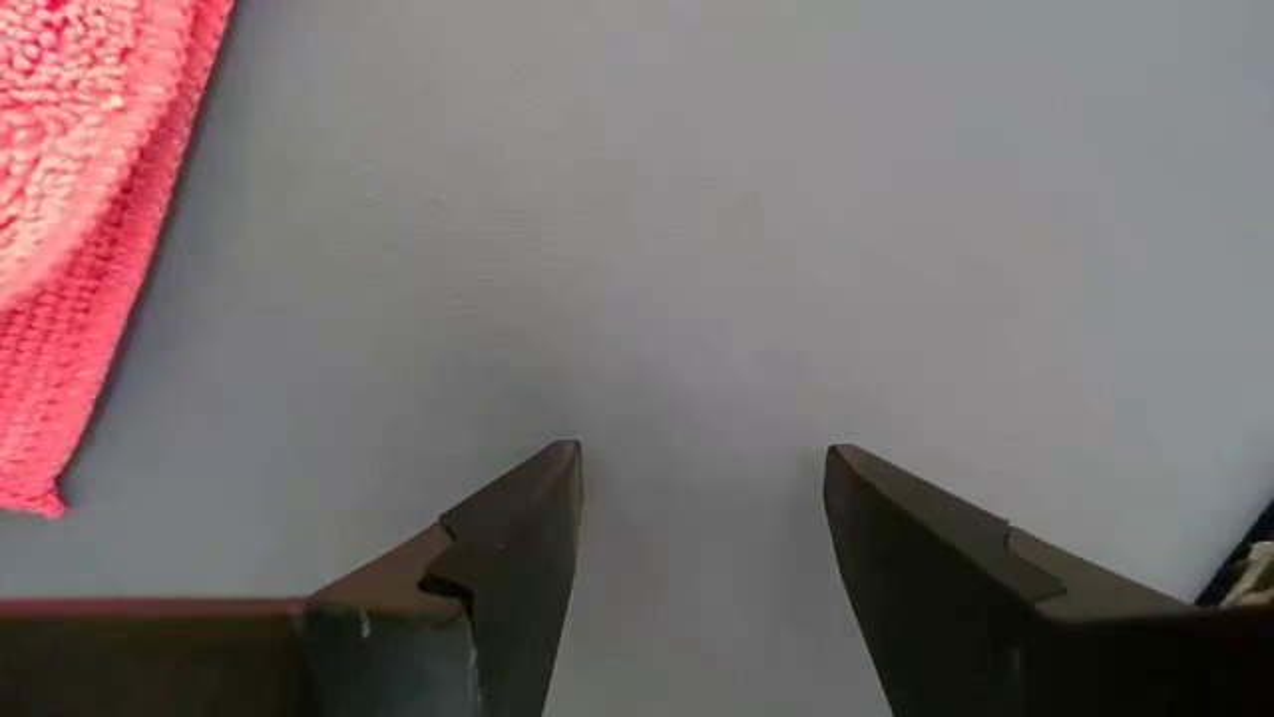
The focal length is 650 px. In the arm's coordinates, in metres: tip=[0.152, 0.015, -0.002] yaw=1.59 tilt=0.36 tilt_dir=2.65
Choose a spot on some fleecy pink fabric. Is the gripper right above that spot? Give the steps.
Fleecy pink fabric: pixel (72, 36)
Spot straight below the gripper: (686, 461)
Offset right in the picture ≈ -0.086 m
Offset up in the picture ≈ 0.062 m
Picture right, in the arm's axes = (cos(yaw), sin(yaw)) = (cos(1.59), sin(1.59)) = (-0.019, 1.000)
Picture up, in the arm's axes = (-sin(yaw), cos(yaw)) = (-1.000, -0.019)
Move = offset right × picture right + offset up × picture up = -0.086 × (-0.019, 1.000) + 0.062 × (-1.000, -0.019) = (-0.060, -0.087) m
Target = tip + move = (0.152, 0.015) + (-0.060, -0.087) = (0.092, -0.072) m
Length of the move = √((-0.060)² + (-0.087)²) = 0.106 m
Lined up (within 0.02 m)? 0.106 ≥ 0.02, so no
